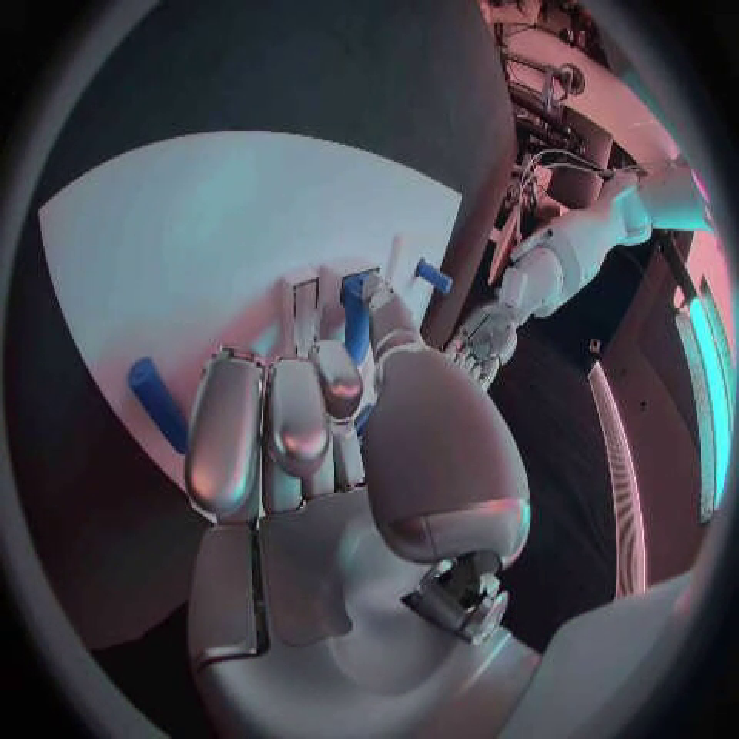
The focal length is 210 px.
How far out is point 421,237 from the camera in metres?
0.219

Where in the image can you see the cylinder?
(153, 401)

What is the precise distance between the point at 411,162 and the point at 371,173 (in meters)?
0.055

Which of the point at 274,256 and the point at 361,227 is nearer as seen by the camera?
the point at 274,256

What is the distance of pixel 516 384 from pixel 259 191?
5.631 feet

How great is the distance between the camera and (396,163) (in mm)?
139

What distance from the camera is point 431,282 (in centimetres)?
23.1

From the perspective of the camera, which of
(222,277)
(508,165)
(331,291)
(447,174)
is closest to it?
(222,277)

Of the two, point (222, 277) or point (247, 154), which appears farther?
point (222, 277)

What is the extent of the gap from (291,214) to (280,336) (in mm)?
66

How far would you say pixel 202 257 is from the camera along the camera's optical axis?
7.6 centimetres

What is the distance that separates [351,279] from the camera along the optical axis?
139 mm

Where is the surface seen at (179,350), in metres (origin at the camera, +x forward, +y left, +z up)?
(0.084, 0.097, 0.008)

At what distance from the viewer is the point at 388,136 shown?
0.392ft

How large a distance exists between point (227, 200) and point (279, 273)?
0.047 metres

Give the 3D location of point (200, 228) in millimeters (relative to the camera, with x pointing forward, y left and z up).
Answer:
(69, 75, 51)

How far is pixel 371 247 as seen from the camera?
0.167 m

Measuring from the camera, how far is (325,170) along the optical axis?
10.3cm
